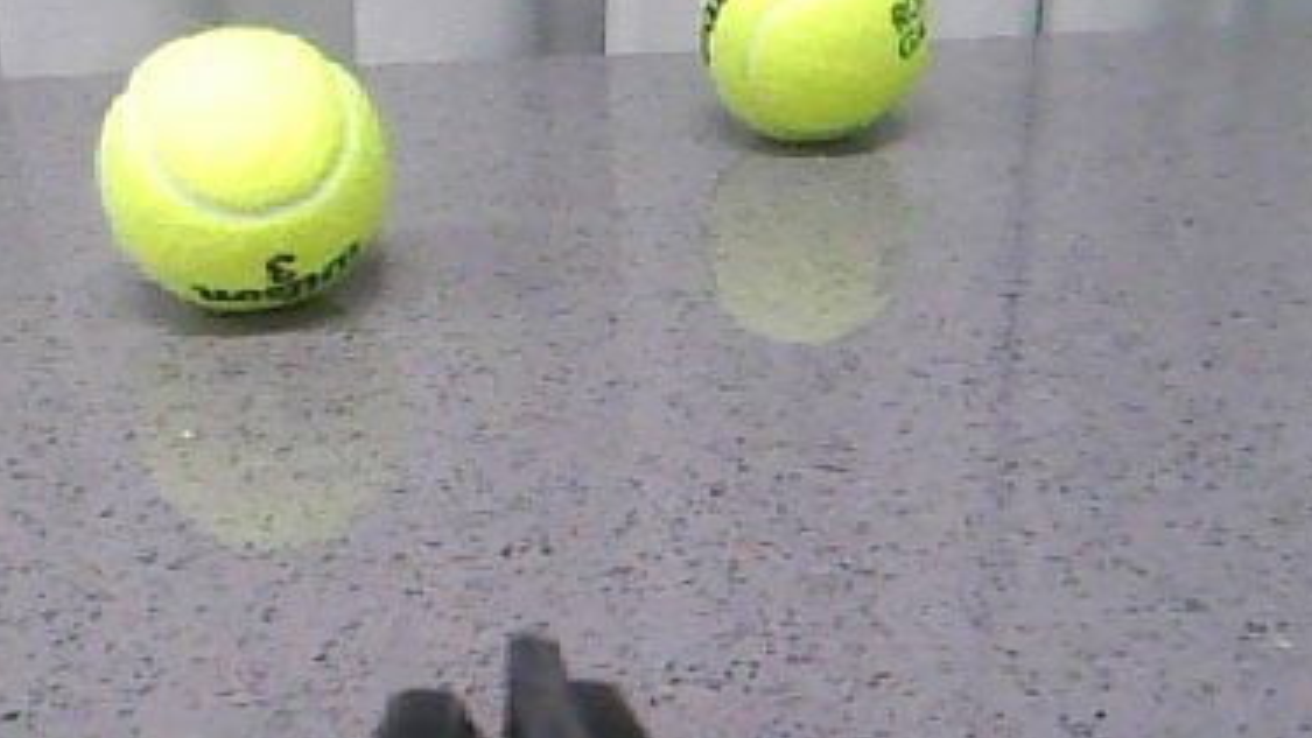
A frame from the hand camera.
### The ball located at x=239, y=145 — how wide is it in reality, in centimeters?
The breadth of the ball located at x=239, y=145 is about 7.0cm.

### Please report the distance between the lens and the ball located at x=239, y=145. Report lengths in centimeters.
The distance between the lens and the ball located at x=239, y=145 is 40.4cm.

